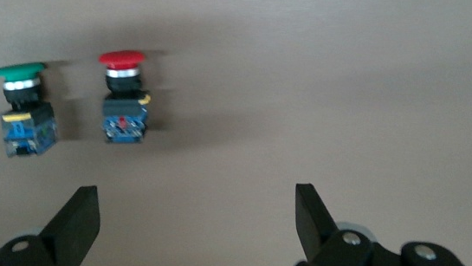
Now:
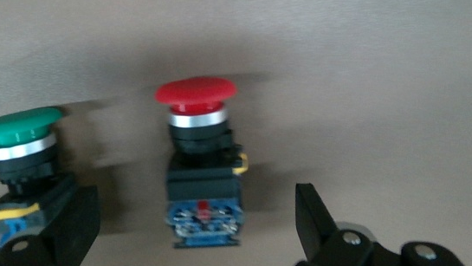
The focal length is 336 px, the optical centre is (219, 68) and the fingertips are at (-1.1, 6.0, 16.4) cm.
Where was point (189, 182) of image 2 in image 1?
[115, 107]
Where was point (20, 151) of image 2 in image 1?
[20, 85]
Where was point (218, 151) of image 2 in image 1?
[133, 91]
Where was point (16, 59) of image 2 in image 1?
[16, 32]
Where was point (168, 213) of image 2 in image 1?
[103, 123]
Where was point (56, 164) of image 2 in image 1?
[40, 95]
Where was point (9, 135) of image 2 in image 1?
[14, 76]
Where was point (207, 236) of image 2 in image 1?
[124, 137]
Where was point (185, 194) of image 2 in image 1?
[112, 113]
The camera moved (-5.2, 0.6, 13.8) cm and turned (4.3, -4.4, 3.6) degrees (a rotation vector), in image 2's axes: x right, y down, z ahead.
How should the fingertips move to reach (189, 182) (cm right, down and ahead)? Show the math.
Match in image 1: (115, 107)
Lens distortion: small
Without the rotation = (115, 107) rotated by (-4.3, 4.4, -3.6) degrees = (145, 137)
Disparity in y = 137 − 182 = -45 px
Pixels from centre = 137 − 68 = 69 px
Depth = (focal length × move down − pixels from centre × move ahead) / disparity = (336 × 0.6 − 69 × 13.8) / (-45) = (201.6 − 952.2) / (-45) = -750.6 / (-45) = 16.7 cm
Right of the camera = (x − centre x) × depth / focal length = (189 − 219) × 16.7 / 336 = -1.5 cm
Down from the camera = (y − centre y) × depth / focal length = (182 − 68) × 16.7 / 336 = 5.7 cm
Offset = (right, down, depth) − fingertips = (-1.5, 5.7, 16.7) − (-1.1, 6.0, 16.4) = (-0.4, -0.3, 0.3) cm
Would closing now pinch that exact spot? yes
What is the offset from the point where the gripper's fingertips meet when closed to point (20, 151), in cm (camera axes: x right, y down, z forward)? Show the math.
Match in image 1: (20, 85)
Lens distortion: small
Without the rotation = (20, 85) rotated by (-4.3, 4.4, -3.6) degrees = (54, 121)
Disparity in x = 54 − 20 = 34 px
Pixels from centre = 54 − 219 = -165 px
Depth = (focal length × move right − pixels from centre × move ahead) / disparity = (336 × (-5.2) − (-165) × 13.8) / 34 = (-1747.2 − (-2277)) / 34 = 529.8 / 34 = 15.6 cm
Right of the camera = (x − centre x) × depth / focal length = (20 − 219) × 15.6 / 336 = -9.2 cm
Down from the camera = (y − centre y) × depth / focal length = (151 − 68) × 15.6 / 336 = 3.9 cm
Offset = (right, down, depth) − fingertips = (-9.2, 3.9, 15.6) − (-1.1, 6.0, 16.4) = (-8.1, -2.1, -0.8) cm
Would closing now pinch that exact spot? no
